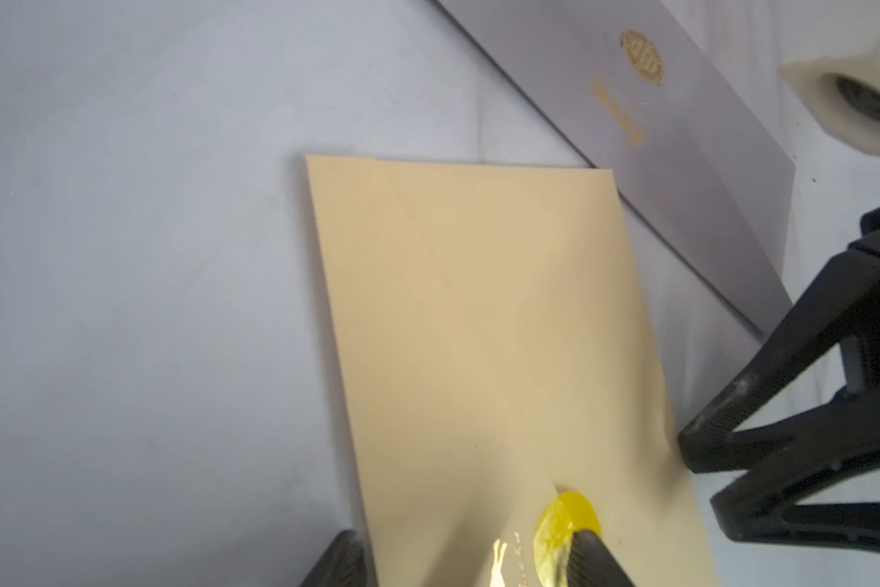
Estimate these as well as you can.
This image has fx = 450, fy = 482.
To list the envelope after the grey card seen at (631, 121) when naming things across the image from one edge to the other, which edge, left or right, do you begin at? Right.
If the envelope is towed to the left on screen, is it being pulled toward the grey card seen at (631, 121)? No.
